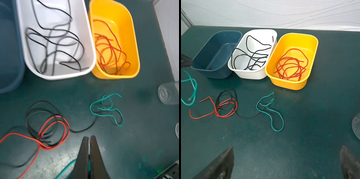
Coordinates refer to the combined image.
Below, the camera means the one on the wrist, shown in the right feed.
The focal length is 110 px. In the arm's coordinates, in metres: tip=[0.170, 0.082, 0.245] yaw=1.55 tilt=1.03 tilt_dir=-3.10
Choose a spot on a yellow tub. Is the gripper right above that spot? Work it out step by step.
Yellow tub: at (289, 84)
Spot straight below the gripper: (294, 160)
Error right in the picture ≈ -0.008 m
Error up in the picture ≈ 0.205 m
Picture right, in the arm's axes = (cos(yaw), sin(yaw)) = (cos(1.55), sin(1.55)) = (0.021, 1.000)
Picture up, in the arm's axes = (-sin(yaw), cos(yaw)) = (-1.000, 0.021)
Move = error right * picture right + error up * picture up = -0.008 * (0.021, 1.000) + 0.205 * (-1.000, 0.021) = (-0.205, -0.004) m
Goal = tip + move = (0.170, 0.082) + (-0.205, -0.004) = (-0.035, 0.078) m
Length of the move = sqrt((-0.205)^2 + (-0.004)^2) = 0.205 m
Lined up (within 0.02 m)? 0.205 >= 0.02, so no
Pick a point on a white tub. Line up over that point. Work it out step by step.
White tub: at (251, 76)
Spot straight below the gripper: (294, 160)
Error right in the picture ≈ -0.156 m
Error up in the picture ≈ 0.263 m
Picture right, in the arm's axes = (cos(yaw), sin(yaw)) = (cos(1.55), sin(1.55)) = (0.021, 1.000)
Picture up, in the arm's axes = (-sin(yaw), cos(yaw)) = (-1.000, 0.021)
Move = error right * picture right + error up * picture up = -0.156 * (0.021, 1.000) + 0.263 * (-1.000, 0.021) = (-0.266, -0.150) m
Goal = tip + move = (0.170, 0.082) + (-0.266, -0.150) = (-0.096, -0.068) m
Length of the move = sqrt((-0.266)^2 + (-0.150)^2) = 0.305 m
Lined up already (within 0.02 m)? 0.305 >= 0.02, so no
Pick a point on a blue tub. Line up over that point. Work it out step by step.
Blue tub: at (214, 72)
Spot straight below the gripper: (294, 160)
Error right in the picture ≈ -0.298 m
Error up in the picture ≈ 0.275 m
Picture right, in the arm's axes = (cos(yaw), sin(yaw)) = (cos(1.55), sin(1.55)) = (0.021, 1.000)
Picture up, in the arm's axes = (-sin(yaw), cos(yaw)) = (-1.000, 0.021)
Move = error right * picture right + error up * picture up = -0.298 * (0.021, 1.000) + 0.275 * (-1.000, 0.021) = (-0.281, -0.292) m
Goal = tip + move = (0.170, 0.082) + (-0.281, -0.292) = (-0.111, -0.210) m
Length of the move = sqrt((-0.281)^2 + (-0.292)^2) = 0.405 m
Lined up already (within 0.02 m)? 0.405 >= 0.02, so no
